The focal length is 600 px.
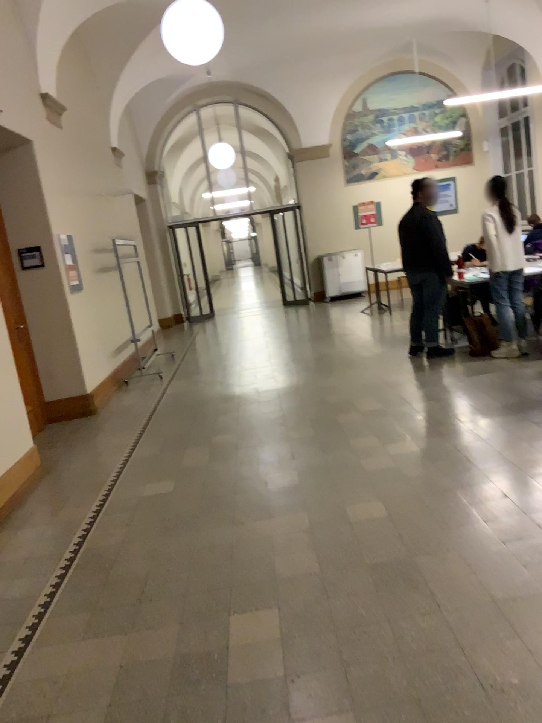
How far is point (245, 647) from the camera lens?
2195 mm

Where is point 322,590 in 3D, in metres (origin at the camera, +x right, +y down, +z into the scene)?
(0.21, 0.97, 2.48)

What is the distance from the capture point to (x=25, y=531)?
11.4ft

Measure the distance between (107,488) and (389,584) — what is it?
216 cm

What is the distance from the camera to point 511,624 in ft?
6.90

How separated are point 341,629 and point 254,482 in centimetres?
155

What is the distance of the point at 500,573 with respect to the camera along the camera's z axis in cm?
240

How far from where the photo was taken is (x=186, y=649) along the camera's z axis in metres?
2.23

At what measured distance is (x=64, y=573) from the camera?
9.61ft

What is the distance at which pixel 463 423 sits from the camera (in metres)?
4.20

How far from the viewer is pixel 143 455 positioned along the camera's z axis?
4.52 m

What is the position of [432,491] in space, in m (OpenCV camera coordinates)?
(0.87, 0.74, 3.22)

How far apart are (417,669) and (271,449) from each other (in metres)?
2.38

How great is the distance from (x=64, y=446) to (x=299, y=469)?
217cm

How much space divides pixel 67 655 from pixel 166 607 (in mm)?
415

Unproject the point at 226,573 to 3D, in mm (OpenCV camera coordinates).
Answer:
(-198, 992, 2719)

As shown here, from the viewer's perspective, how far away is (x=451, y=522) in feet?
9.37
